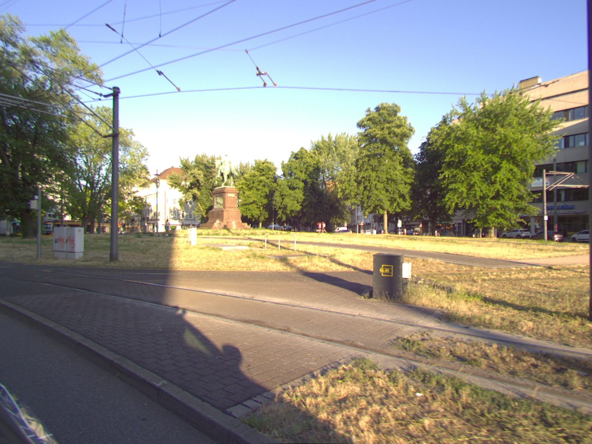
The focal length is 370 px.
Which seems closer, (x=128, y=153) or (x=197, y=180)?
(x=128, y=153)

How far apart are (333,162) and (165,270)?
2317 inches

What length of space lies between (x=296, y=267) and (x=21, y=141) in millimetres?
34793

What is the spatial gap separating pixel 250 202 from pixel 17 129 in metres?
39.7

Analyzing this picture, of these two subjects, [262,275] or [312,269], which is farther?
[312,269]

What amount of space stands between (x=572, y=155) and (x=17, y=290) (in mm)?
66284

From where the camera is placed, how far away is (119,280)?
1099 cm

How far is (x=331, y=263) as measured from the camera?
570 inches

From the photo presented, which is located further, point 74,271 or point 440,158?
point 440,158

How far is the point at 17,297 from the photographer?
7.68 metres

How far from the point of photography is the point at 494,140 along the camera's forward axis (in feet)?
127

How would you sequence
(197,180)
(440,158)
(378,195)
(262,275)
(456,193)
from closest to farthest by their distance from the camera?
(262,275), (456,193), (378,195), (440,158), (197,180)

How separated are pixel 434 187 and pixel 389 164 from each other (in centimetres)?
736

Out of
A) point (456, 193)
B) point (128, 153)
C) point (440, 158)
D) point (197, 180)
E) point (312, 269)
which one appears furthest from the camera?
point (197, 180)

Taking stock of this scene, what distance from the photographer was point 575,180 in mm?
53230

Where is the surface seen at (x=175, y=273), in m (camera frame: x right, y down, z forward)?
(-3.99, 1.67, 12.44)

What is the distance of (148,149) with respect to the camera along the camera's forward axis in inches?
2776

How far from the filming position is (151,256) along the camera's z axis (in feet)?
58.5

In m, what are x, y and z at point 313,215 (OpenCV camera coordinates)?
(3.17, -1.19, 64.89)

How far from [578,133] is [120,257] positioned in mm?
63112

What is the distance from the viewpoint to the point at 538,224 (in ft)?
209

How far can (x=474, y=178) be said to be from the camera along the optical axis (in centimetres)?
3674

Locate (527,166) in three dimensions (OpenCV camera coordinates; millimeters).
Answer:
(23480, -5449, 36682)
